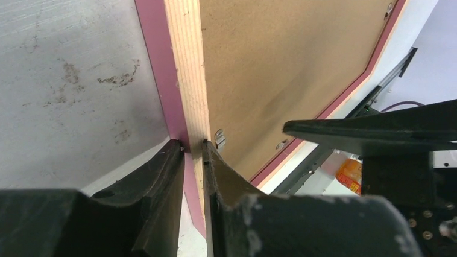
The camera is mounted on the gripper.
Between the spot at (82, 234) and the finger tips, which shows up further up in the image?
the finger tips

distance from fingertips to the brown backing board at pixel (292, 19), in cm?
10.6 cm

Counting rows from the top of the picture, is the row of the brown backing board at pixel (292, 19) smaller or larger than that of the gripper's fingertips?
smaller

